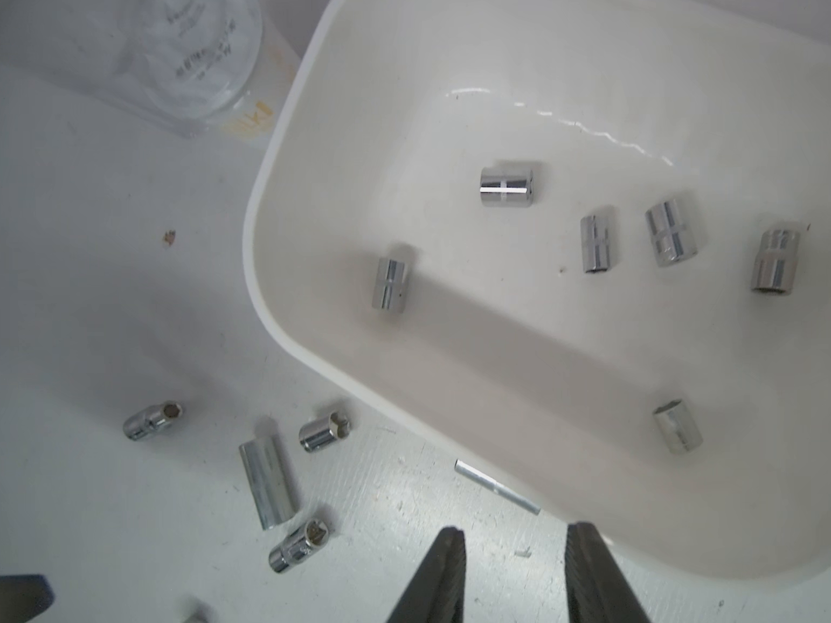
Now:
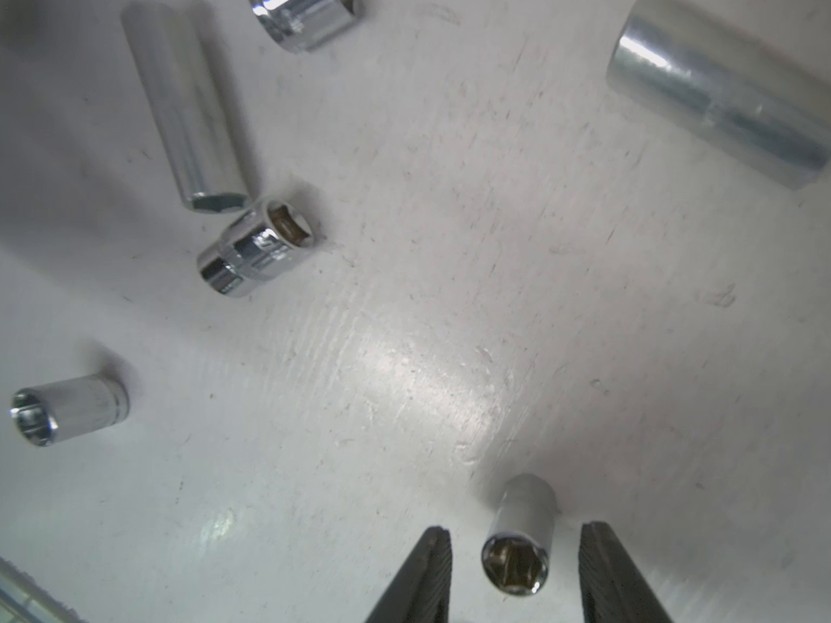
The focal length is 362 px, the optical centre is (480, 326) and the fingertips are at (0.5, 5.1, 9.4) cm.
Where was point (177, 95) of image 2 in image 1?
[259, 475]
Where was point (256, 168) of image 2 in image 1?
[298, 497]
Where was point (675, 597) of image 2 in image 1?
out of view
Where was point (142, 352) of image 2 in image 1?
[221, 600]
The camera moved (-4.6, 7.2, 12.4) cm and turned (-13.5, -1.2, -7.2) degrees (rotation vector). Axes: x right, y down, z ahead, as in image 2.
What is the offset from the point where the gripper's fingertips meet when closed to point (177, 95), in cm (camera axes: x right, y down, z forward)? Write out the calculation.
Same point in image 1: (259, 475)
Lens distortion: small, but non-square pixels can throw off triangulation
Estimated depth ≈ 10.1 cm
Right of the camera ≈ -8.5 cm
Down from the camera ≈ -6.1 cm
Offset = (right, down, depth) − fingertips = (-8.5, -6.1, 10.1) − (0.5, 5.1, 9.4) = (-9.0, -11.2, 0.7) cm
Between the fingers? no
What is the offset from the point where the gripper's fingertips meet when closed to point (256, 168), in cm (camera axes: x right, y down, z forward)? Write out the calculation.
Same point in image 1: (298, 497)
Lens distortion: small, but non-square pixels can throw off triangulation
Estimated depth ≈ 11.0 cm
Right of the camera ≈ -6.8 cm
Down from the camera ≈ -4.5 cm
Offset = (right, down, depth) − fingertips = (-6.8, -4.5, 11.0) − (0.5, 5.1, 9.4) = (-7.3, -9.6, 1.6) cm
Between the fingers? no
